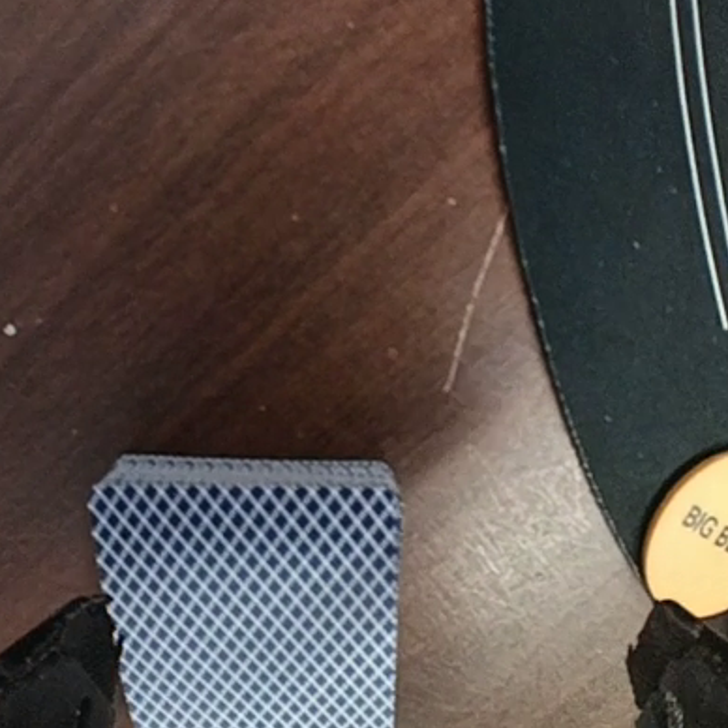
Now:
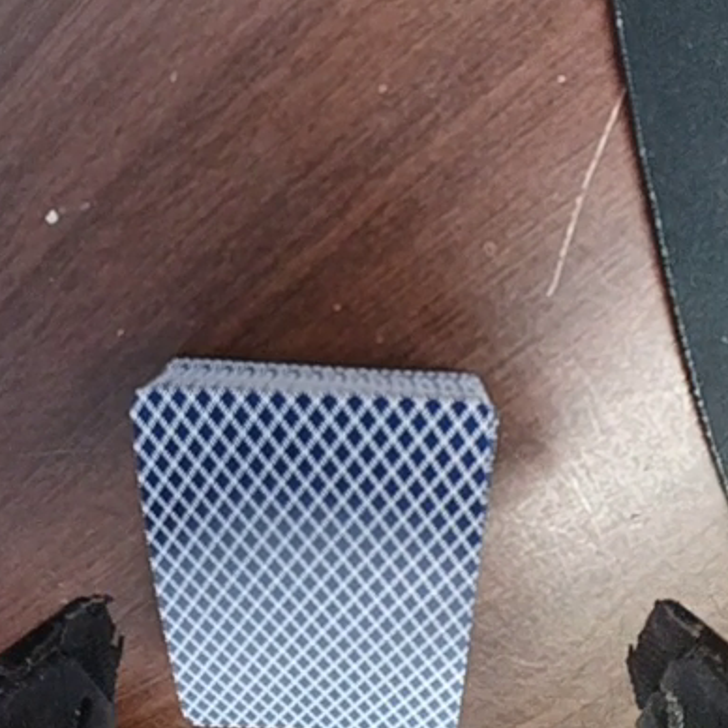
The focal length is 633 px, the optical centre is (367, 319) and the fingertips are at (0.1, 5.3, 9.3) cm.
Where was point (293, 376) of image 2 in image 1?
[227, 468]
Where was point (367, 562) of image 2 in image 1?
[298, 626]
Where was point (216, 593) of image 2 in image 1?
[169, 658]
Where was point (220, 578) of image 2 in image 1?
[172, 645]
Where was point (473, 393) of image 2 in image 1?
[382, 479]
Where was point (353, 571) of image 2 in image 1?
[287, 634]
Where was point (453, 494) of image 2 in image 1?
[368, 566]
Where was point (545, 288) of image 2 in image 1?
[442, 384]
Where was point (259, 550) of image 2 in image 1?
[205, 619]
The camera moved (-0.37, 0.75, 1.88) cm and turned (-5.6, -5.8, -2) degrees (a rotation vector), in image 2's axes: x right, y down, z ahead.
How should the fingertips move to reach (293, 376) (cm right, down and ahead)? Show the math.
Match in image 1: (227, 468)
Lens distortion: too large to triangulate
Depth by eye: about 11.2 cm
Right of the camera = (x - centre x) * depth / focal length = (293 - 367) * 11.2 / 633 = -1.3 cm
Down from the camera = (y - centre y) * depth / focal length = (376 - 319) * 11.2 / 633 = 1.0 cm
Offset = (right, down, depth) - fingertips = (-1.3, 1.0, 11.2) - (0.1, 5.3, 9.3) = (-1.4, -4.3, 1.9) cm
Between the fingers? no
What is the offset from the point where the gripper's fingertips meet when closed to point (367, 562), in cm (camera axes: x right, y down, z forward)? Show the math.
Match in image 1: (298, 626)
Lens distortion: too large to triangulate
Depth by eye: about 11.0 cm
Right of the camera: about 0.0 cm
Down from the camera: about 4.4 cm
Offset = (right, down, depth) - fingertips = (0.0, 4.4, 11.0) - (0.1, 5.3, 9.3) = (-0.1, -0.9, 1.7) cm
Between the fingers? no
